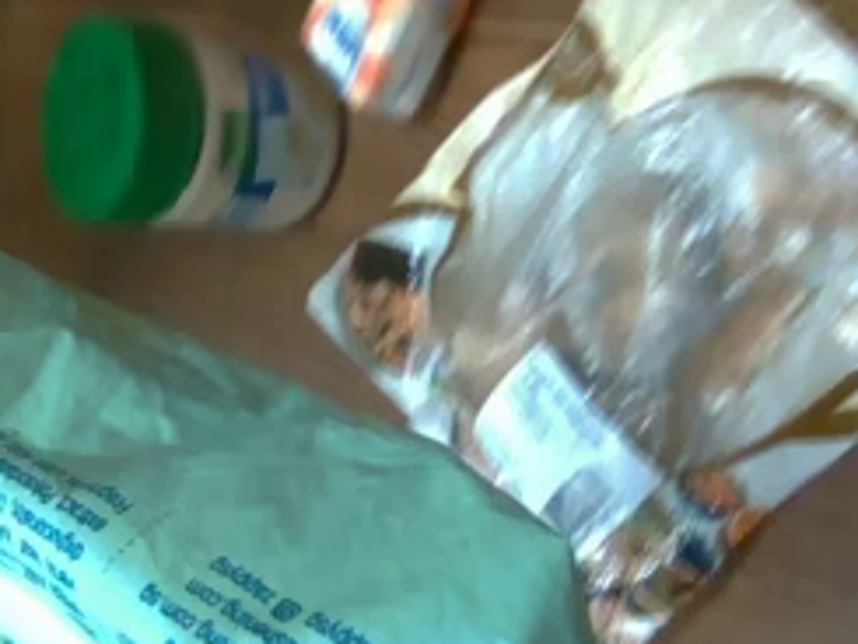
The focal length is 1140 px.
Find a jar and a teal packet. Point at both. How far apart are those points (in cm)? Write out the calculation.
Jar: pixel (190, 134), depth ≈ 35.3 cm
Teal packet: pixel (204, 572), depth ≈ 8.5 cm
Offset across the image ≈ 10.2 cm
Depth offset = 35.3 - 8.5 = 26.8 cm
Distance = sqrt(offset across the image^2 + depth offset^2) = sqrt(10.2^2 + 26.8^2) = 28.7 cm
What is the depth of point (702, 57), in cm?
25.7
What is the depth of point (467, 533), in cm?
8.5
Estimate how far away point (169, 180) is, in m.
0.356
